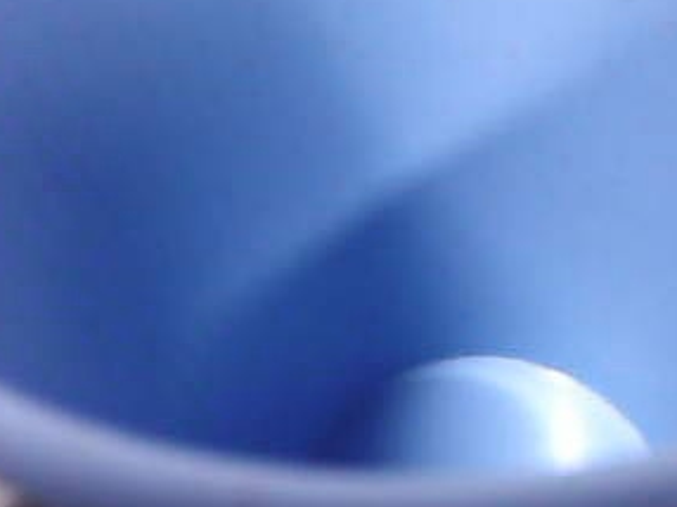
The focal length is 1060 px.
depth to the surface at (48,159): 9.7 cm
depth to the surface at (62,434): 5.3 cm
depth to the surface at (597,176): 12.5 cm
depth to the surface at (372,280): 14.6 cm
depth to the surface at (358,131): 12.6 cm
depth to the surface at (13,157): 9.3 cm
